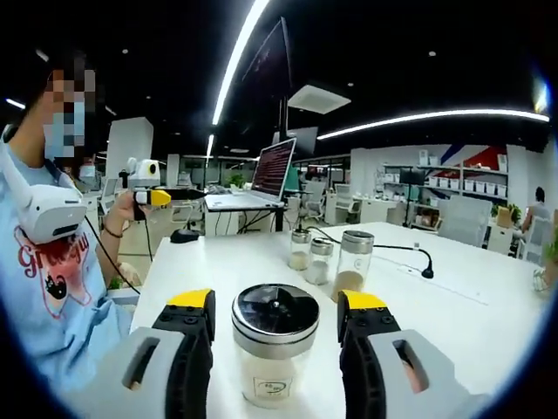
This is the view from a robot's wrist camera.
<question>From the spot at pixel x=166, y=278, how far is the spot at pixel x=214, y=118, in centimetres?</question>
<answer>462.7 centimetres.</answer>
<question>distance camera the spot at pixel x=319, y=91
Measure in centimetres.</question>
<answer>253.7 centimetres.</answer>
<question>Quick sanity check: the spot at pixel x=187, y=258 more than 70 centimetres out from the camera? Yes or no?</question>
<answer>No.</answer>
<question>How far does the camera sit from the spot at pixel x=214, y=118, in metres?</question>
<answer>4.025 metres.</answer>
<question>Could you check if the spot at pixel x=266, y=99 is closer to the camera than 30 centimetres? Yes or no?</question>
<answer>No.</answer>
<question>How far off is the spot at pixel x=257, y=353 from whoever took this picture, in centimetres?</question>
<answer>8.1 centimetres.</answer>
